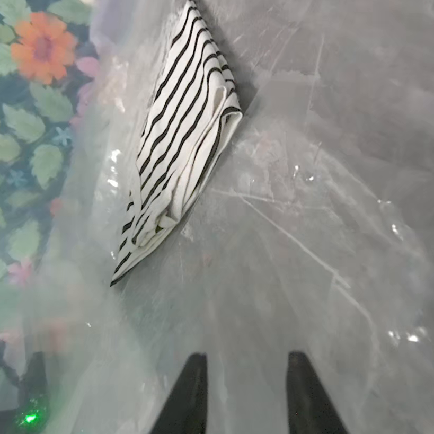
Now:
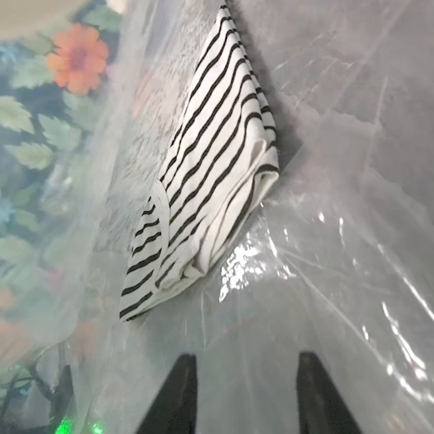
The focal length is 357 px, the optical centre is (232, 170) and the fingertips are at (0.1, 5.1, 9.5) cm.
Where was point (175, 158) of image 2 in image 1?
[143, 131]
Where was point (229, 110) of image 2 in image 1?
[192, 75]
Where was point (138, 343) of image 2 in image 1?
[120, 303]
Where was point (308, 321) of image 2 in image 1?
[262, 247]
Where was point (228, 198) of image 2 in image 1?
[195, 147]
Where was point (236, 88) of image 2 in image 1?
[198, 54]
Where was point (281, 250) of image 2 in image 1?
[239, 192]
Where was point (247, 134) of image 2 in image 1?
[210, 88]
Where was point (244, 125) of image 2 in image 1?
[206, 82]
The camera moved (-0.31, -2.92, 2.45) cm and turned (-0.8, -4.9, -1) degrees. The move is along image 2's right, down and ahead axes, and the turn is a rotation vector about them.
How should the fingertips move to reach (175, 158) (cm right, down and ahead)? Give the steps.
Match in image 1: (143, 131)
Lens distortion: small, but non-square pixels can throw off triangulation
Estimated depth ≈ 31.8 cm
Right of the camera = (x - centre x) · depth / focal length = (175 - 232) · 31.8 / 357 = -5.1 cm
Down from the camera = (y - centre y) · depth / focal length = (158 - 170) · 31.8 / 357 = -1.1 cm
Offset = (right, down, depth) - fingertips = (-5.1, -1.1, 31.8) - (0.1, 5.1, 9.5) = (-5.2, -6.2, 22.3) cm
Would closing now pinch that exact spot? no
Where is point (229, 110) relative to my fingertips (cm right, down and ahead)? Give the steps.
Match in image 1: (192, 75)
Lens distortion: small, but non-square pixels can throw off triangulation
Estimated depth ≈ 25.2 cm
Right of the camera ≈ -0.2 cm
Down from the camera ≈ -3.9 cm
Offset = (right, down, depth) - fingertips = (-0.2, -3.9, 25.2) - (0.1, 5.1, 9.5) = (-0.3, -9.0, 15.7) cm
Would closing now pinch that exact spot? no
